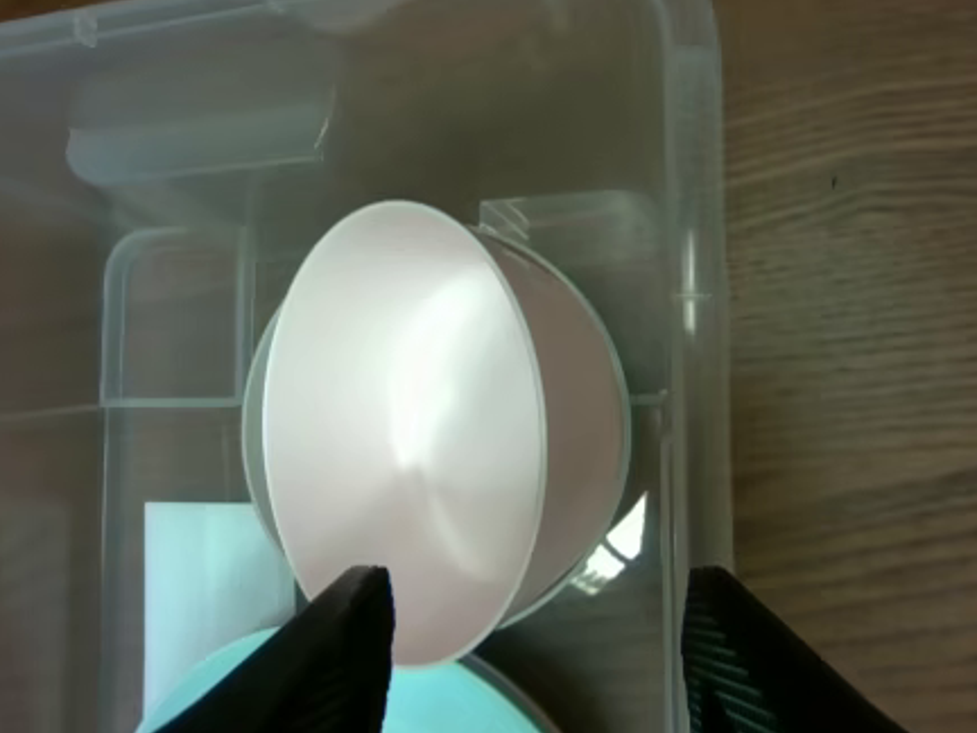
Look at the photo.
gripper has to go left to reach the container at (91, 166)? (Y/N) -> Y
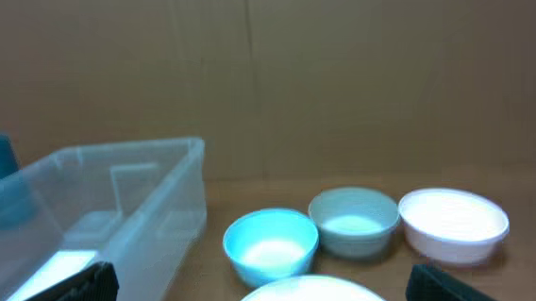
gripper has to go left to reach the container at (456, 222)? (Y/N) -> N
